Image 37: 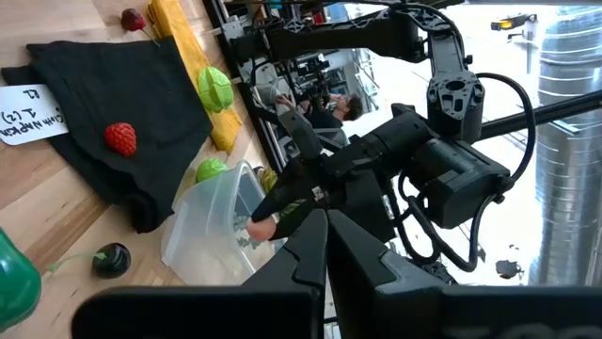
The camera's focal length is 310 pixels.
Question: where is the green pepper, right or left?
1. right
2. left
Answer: 2.

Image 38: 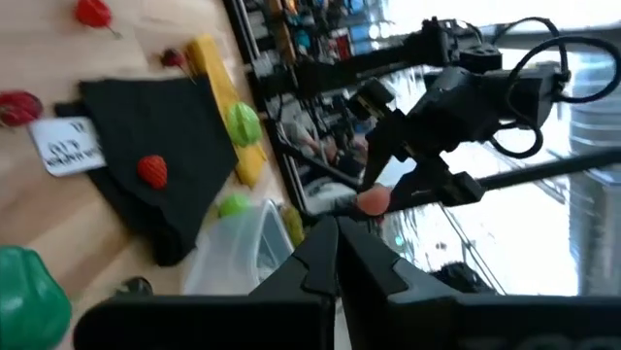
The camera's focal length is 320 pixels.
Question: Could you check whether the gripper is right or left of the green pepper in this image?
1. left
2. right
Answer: 2.

